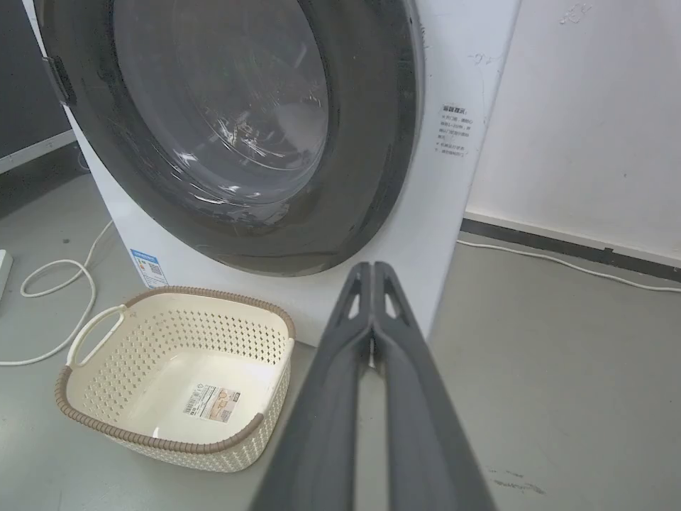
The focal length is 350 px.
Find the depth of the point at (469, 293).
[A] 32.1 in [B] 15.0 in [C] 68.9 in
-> A
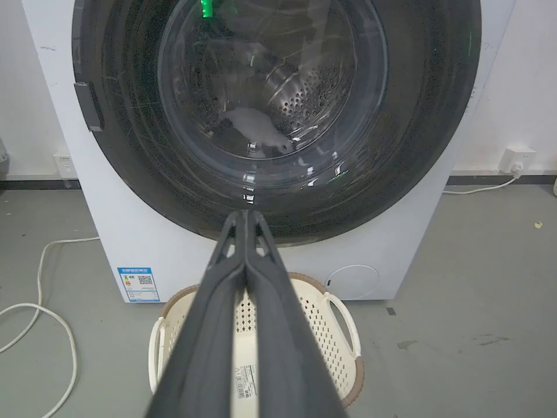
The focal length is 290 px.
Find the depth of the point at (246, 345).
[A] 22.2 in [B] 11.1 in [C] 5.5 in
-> A
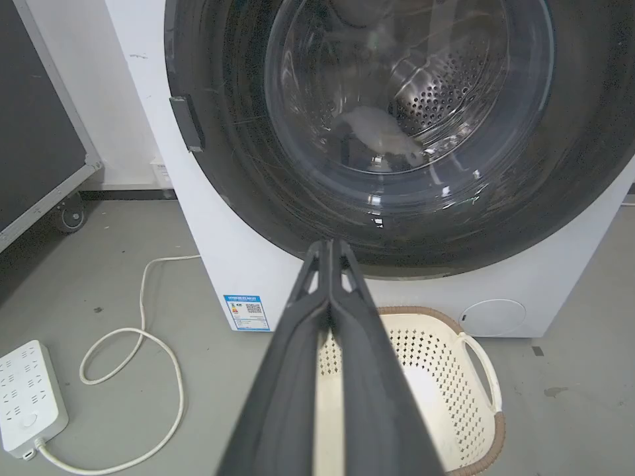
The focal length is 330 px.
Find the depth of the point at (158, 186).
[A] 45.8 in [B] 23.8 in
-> A
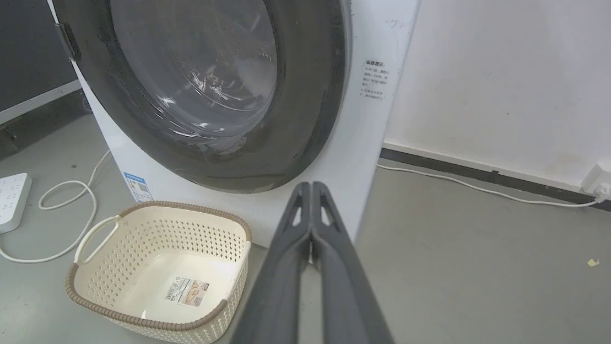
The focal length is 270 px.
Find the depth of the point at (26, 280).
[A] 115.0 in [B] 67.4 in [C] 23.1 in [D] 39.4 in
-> C
